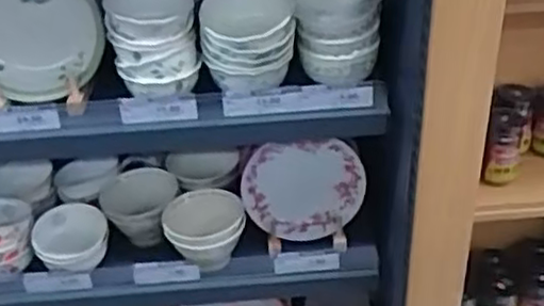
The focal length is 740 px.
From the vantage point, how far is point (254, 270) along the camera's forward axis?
121.3cm

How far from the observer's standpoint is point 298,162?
1249 millimetres

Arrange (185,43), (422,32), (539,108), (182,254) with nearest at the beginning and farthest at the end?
(422,32), (185,43), (182,254), (539,108)

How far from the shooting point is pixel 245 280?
122.4 cm

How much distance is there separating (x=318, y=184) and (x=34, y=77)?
486 millimetres

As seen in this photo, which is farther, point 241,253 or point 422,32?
point 241,253

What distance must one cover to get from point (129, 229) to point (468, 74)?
605mm

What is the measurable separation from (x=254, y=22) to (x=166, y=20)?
11.7 cm

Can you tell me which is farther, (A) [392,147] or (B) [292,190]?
(B) [292,190]

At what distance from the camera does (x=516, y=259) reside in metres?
1.52

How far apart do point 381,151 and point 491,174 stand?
0.32 meters

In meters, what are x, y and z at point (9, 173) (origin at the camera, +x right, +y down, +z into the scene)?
(-0.472, 0.036, 1.364)

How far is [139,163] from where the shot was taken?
1329 mm

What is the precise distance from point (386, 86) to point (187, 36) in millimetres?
283

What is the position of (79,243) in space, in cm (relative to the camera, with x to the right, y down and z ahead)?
(-32.0, 15.0, 126.0)

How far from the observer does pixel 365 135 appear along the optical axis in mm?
1070

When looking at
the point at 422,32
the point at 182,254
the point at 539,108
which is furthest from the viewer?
the point at 539,108

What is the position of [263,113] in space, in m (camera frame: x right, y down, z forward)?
(-0.012, -0.055, 1.044)

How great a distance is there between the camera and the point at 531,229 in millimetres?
1519

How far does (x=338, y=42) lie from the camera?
1014 mm

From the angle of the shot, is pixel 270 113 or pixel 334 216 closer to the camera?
pixel 270 113

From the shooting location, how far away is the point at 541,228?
1501mm

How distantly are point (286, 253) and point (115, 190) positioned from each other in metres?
0.33
